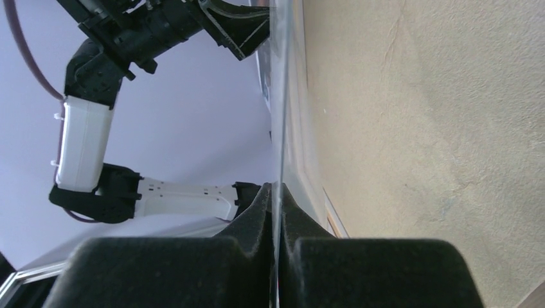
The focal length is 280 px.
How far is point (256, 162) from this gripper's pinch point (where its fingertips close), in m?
0.782

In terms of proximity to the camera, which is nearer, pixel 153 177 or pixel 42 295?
pixel 153 177

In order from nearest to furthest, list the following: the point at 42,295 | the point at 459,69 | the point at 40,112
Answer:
the point at 459,69 < the point at 40,112 < the point at 42,295

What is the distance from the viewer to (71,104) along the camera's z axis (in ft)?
1.180

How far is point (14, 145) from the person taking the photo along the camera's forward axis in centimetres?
75.7

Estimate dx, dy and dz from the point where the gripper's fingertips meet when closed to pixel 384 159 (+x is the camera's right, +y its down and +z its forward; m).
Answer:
(0.081, -0.015, 0.057)

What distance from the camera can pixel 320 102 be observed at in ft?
1.063

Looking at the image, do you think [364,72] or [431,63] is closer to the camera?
[431,63]

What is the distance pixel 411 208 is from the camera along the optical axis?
0.186 metres

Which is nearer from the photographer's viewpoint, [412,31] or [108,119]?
[412,31]

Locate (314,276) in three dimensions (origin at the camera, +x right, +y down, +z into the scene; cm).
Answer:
(0.4, 1.4, 3.2)

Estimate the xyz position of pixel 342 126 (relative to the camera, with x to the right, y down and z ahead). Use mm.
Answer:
(64, -31, 274)

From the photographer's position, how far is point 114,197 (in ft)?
1.598

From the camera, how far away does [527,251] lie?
0.110m

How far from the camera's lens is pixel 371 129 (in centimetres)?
21.6

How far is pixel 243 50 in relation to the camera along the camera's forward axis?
0.345 m

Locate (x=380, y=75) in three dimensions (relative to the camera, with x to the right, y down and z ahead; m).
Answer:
(0.068, -0.055, 0.185)

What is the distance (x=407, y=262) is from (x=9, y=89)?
973 mm

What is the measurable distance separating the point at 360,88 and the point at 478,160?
0.112 metres

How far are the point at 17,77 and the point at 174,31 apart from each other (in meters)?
0.632

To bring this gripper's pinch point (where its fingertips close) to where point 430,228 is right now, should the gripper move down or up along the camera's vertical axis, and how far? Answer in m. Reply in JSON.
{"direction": "down", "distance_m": 0.027}

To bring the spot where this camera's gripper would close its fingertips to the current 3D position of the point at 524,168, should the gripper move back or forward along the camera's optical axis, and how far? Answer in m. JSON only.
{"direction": "back", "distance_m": 0.047}

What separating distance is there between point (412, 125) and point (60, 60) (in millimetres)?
835

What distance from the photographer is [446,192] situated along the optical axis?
0.147 meters

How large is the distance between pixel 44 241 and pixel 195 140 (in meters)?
0.613

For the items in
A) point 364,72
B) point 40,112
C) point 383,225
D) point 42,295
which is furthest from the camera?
point 42,295
